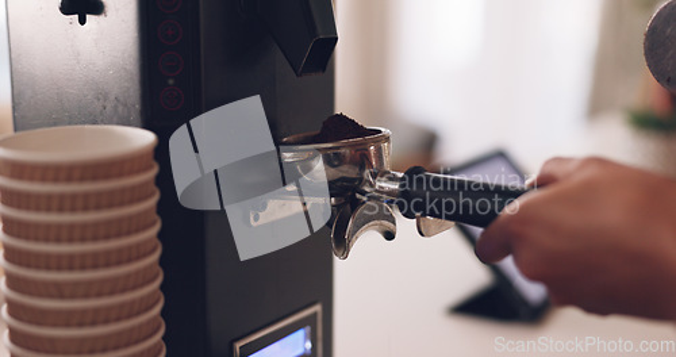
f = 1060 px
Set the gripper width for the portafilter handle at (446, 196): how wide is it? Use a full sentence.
A grasp on the portafilter handle at (446, 196) requires a jaw opening of about 2.9cm.
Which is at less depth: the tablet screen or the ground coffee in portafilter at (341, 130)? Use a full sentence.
Looking at the tablet screen and the ground coffee in portafilter at (341, 130), what sits nearer the lens is the ground coffee in portafilter.
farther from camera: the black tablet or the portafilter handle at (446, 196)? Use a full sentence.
Comparing the portafilter handle at (446, 196) and the black tablet, the more distant object is the black tablet.
